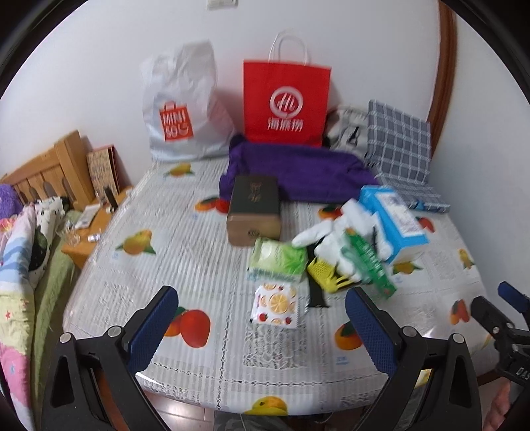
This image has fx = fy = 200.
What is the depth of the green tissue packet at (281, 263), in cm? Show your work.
Actual size: about 7.9 cm
Endpoints: (250, 257), (305, 269)
Apparent size = sqrt((305 - 250)^2 + (269 - 257)^2) = 56 px
Distance from the camera = focal length * actual size / apparent size = 200 * 7.9 / 56 = 28.2 cm
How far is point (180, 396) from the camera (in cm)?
16.8
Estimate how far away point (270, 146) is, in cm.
52.4
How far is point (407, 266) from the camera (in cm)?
30.5
